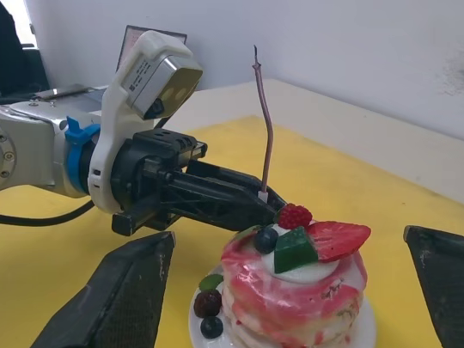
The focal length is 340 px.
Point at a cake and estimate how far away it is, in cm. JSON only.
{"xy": [294, 272], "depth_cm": 17.4}
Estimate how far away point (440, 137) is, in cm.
61.0
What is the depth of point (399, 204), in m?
0.379
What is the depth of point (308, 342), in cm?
17.7
